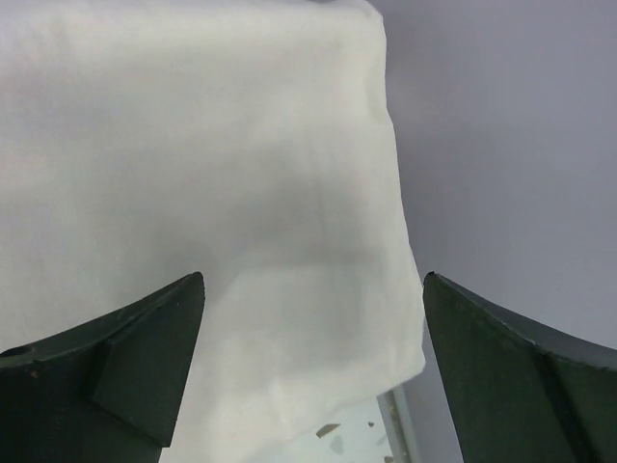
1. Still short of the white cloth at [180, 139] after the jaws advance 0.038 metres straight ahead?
Yep
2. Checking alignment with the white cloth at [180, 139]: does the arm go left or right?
Left
